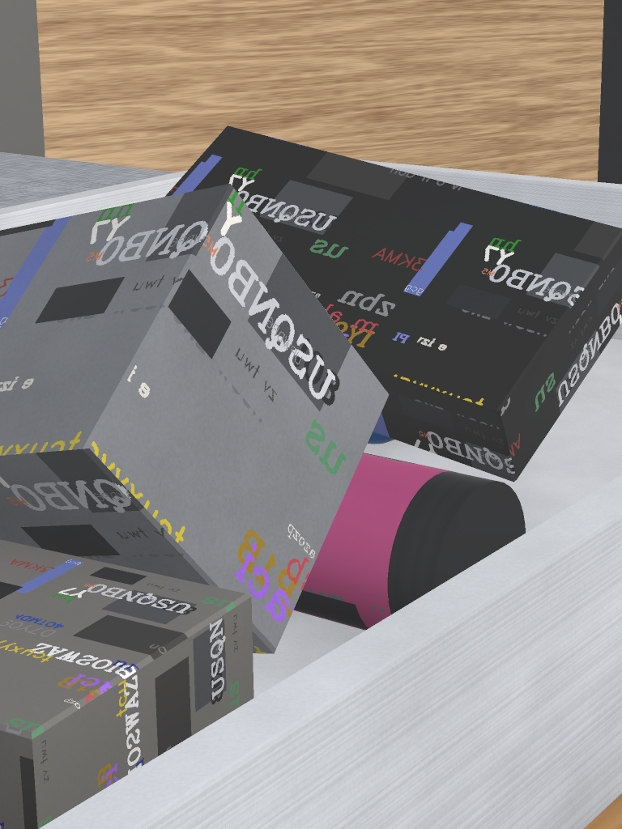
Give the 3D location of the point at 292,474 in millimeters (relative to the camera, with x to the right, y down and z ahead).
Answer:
(-4, 13, 377)

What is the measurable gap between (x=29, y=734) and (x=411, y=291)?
0.333 metres

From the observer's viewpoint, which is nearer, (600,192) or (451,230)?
(451,230)

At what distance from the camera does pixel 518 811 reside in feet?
1.178

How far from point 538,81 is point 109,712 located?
474.4 cm

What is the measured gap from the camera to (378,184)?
2.039ft

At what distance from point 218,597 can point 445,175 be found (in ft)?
1.801

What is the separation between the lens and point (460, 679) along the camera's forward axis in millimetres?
328

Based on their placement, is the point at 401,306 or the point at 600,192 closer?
the point at 401,306

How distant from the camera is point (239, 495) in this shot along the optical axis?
1.190ft

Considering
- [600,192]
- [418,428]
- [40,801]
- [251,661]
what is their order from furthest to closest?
[600,192] → [418,428] → [251,661] → [40,801]

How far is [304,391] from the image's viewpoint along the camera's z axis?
1.255 feet

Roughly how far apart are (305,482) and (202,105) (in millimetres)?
4037

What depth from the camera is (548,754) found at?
36.7 cm

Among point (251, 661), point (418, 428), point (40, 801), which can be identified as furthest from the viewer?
point (418, 428)

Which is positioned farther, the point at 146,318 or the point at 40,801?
the point at 146,318

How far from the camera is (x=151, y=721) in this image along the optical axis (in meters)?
0.301

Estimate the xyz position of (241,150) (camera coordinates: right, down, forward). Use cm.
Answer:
(-2.7, -10.1, 65.3)

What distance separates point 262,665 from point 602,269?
0.191 meters

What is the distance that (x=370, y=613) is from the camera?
46.9 cm

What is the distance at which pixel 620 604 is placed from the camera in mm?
385

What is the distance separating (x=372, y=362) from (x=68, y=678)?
288 millimetres

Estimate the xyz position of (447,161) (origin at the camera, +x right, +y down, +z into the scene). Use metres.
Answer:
(0.382, -0.708, 4.774)
